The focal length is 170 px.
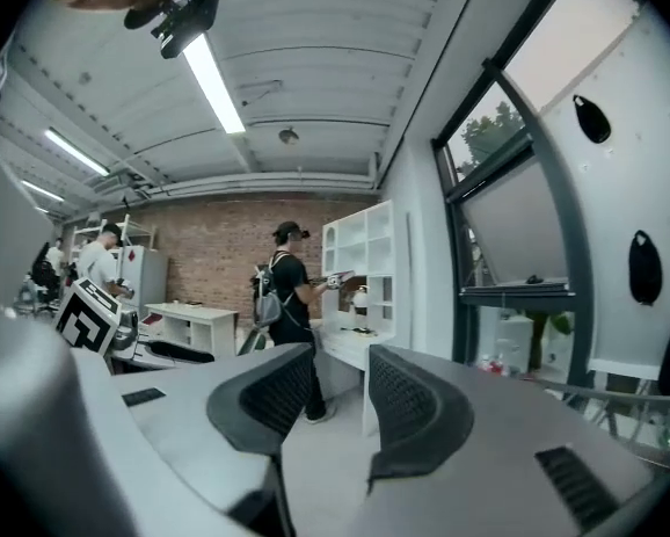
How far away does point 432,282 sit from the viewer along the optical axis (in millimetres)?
1263

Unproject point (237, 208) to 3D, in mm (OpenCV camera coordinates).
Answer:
(-1544, -930, 2482)

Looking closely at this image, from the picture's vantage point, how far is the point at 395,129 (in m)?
1.51

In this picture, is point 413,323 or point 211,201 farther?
point 211,201

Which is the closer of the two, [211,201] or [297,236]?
[297,236]

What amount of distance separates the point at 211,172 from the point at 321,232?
85.96 inches

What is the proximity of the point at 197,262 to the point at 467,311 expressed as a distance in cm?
344.6

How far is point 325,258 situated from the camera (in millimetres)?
2124

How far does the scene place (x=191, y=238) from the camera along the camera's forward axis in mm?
2412

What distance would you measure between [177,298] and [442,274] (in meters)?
3.55

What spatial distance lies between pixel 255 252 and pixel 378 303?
184.5cm

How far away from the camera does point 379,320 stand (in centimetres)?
161.5

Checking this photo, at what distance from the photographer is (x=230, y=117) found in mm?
1130

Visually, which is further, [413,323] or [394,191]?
[394,191]

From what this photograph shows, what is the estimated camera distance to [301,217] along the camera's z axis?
2.48 m

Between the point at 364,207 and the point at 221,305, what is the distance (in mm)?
2571

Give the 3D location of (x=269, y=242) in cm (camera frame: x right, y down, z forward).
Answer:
(-94.1, -36.0, 243.4)

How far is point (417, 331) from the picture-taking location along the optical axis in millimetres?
1349

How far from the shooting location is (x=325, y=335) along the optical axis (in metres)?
1.43

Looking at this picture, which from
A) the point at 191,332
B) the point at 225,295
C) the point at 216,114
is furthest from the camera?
the point at 225,295

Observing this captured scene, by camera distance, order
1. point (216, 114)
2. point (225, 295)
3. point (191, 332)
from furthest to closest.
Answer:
point (225, 295)
point (191, 332)
point (216, 114)

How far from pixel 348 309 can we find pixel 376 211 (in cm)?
119.7

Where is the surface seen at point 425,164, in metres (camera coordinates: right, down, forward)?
(0.861, -0.982, 1.393)
